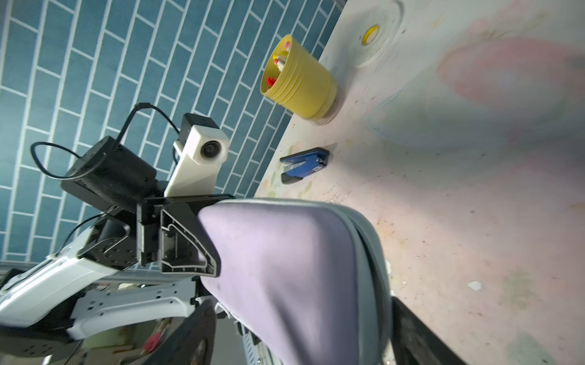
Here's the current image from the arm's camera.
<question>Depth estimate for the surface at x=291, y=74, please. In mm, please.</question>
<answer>410 mm</answer>
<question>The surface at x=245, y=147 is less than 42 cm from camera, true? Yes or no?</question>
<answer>no</answer>
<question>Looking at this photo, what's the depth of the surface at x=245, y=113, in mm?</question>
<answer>650 mm</answer>
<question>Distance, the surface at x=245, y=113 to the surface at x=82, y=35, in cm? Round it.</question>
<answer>37 cm</answer>
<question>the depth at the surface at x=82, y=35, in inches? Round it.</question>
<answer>17 in</answer>
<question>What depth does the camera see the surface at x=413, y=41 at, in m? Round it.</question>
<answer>0.37 m</answer>
